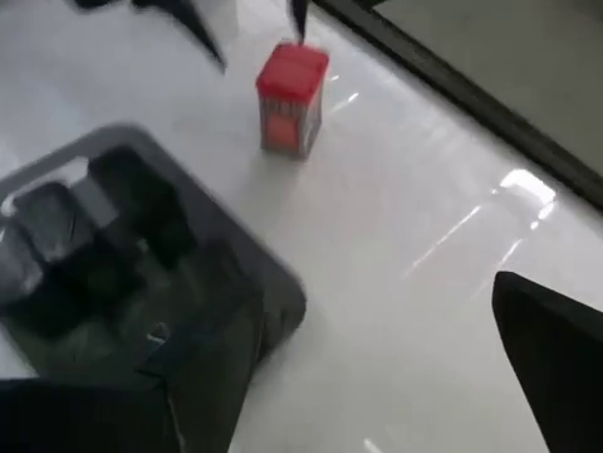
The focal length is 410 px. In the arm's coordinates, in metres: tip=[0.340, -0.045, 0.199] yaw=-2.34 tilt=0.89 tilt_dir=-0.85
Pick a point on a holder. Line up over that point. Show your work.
Holder: pixel (114, 252)
Where the gripper would land: (335, 400)
Gap right in the image ~ -0.147 m
Gap up in the image ~ 0.075 m
Image right, in the arm's axes = (cos(yaw), sin(yaw)) = (cos(-2.34), sin(-2.34)) = (-0.696, -0.718)
Image up, in the arm's axes = (-sin(yaw), cos(yaw)) = (0.718, -0.696)
Move = gap right * image right + gap up * image up = -0.147 * (-0.696, -0.718) + 0.075 * (0.718, -0.696) = (0.156, 0.053) m
New position = tip + move = (0.340, -0.045) + (0.156, 0.053) = (0.496, 0.008) m
Distance to move = sqrt(0.156**2 + 0.053**2) = 0.165 m
Lined up to begin with (within 0.02 m)? 0.165 >= 0.02, so no
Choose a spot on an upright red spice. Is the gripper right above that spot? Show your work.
Upright red spice: pixel (292, 97)
Where the gripper would land: (335, 400)
Gap right in the image ~ -0.045 m
Gap up in the image ~ 0.209 m
Image right, in the arm's axes = (cos(yaw), sin(yaw)) = (cos(-2.34), sin(-2.34)) = (-0.696, -0.718)
Image up, in the arm's axes = (-sin(yaw), cos(yaw)) = (0.718, -0.696)
Move = gap right * image right + gap up * image up = -0.045 * (-0.696, -0.718) + 0.209 * (0.718, -0.696) = (0.181, -0.113) m
New position = tip + move = (0.340, -0.045) + (0.181, -0.113) = (0.521, -0.158) m
Distance to move = sqrt(0.181**2 + (-0.113)**2) = 0.213 m
Lined up (within 0.02 m)? 0.213 >= 0.02, so no
